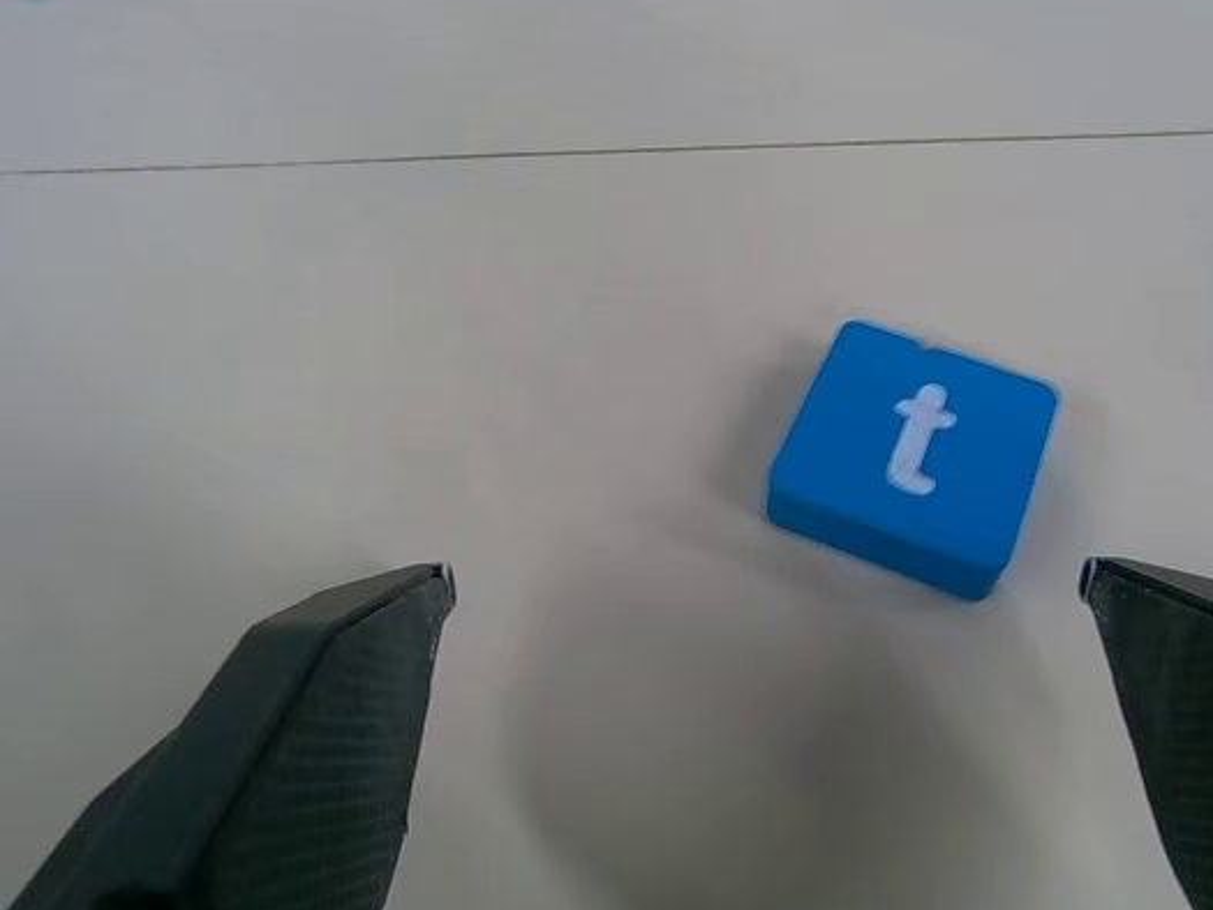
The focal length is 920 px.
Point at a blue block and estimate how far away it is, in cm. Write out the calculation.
Location: (911, 453)
Edge pixels: (795, 420), (1030, 498)
Apparent size = √((1030 − 795)² + (498 − 420)²) = 248 px
Actual size ≈ 3.4 cm
Distance = focal length × actual size ÷ apparent size = 920 × 3.4 ÷ 248 = 12.6 cm
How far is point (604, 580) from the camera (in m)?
0.134
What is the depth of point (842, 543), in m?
0.132
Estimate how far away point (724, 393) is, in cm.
15.2
